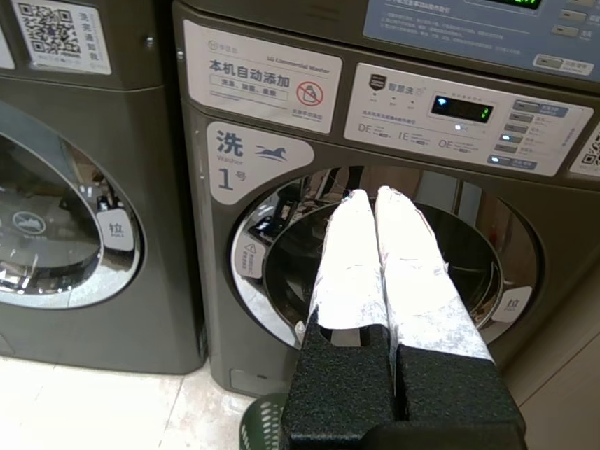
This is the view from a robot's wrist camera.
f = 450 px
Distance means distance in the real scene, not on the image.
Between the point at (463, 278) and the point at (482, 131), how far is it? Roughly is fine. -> Approx. 31 centimeters.
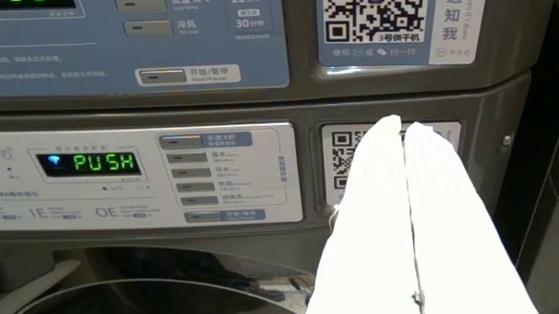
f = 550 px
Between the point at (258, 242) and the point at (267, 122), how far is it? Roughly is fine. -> Approx. 13 centimeters.
